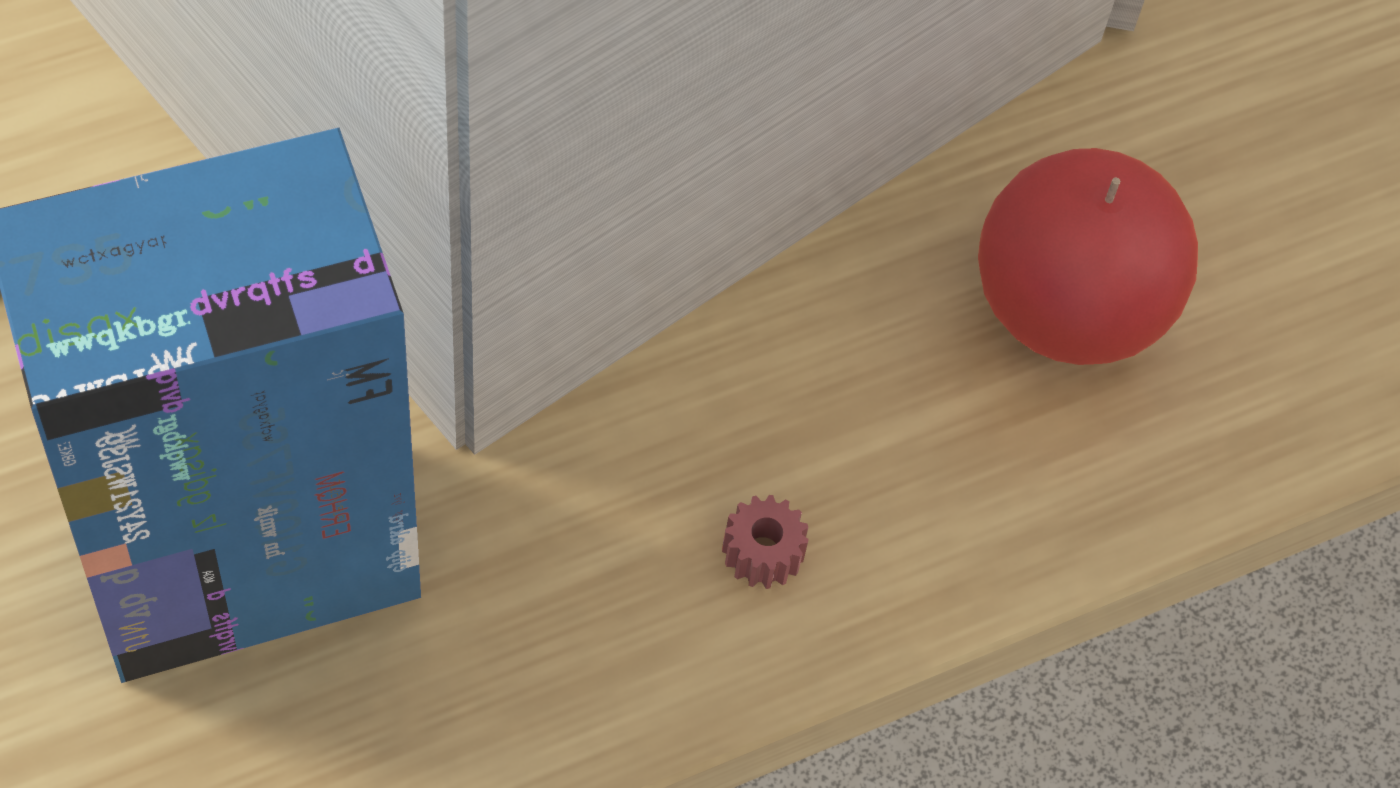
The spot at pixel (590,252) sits 0.719 m from the camera.
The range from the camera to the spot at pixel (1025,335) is 0.774 m.
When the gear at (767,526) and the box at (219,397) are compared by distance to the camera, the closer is the box.
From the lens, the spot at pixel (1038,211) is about 0.759 m away.
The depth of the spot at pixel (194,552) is 0.669 m.
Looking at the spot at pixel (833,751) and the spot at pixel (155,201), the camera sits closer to the spot at pixel (155,201).
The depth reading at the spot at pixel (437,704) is 0.726 m.
